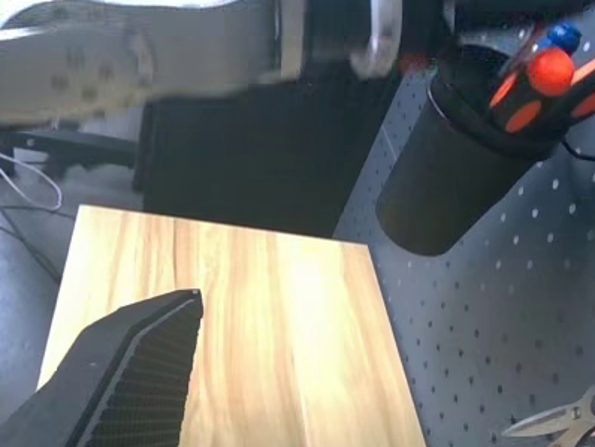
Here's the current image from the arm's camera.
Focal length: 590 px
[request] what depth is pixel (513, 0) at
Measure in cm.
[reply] 24.6cm
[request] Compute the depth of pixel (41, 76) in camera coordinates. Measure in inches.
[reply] 9.1in
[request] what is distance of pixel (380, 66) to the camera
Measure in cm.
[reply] 25.5cm
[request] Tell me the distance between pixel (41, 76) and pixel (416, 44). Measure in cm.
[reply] 15.0cm
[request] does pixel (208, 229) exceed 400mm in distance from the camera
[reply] yep
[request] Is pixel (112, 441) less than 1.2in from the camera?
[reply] nope
